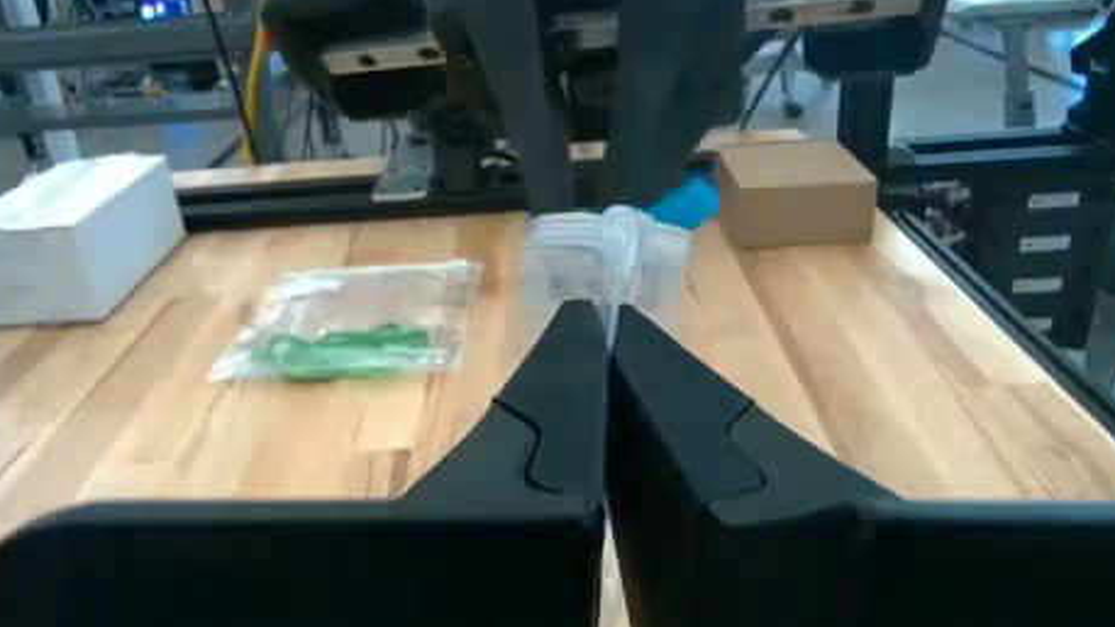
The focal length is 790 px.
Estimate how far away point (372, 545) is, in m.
0.035
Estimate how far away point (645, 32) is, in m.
0.201
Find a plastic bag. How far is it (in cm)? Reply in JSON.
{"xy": [369, 320], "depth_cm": 56.3}
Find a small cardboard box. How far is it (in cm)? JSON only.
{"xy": [799, 189], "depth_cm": 60.8}
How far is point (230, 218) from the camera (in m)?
0.739
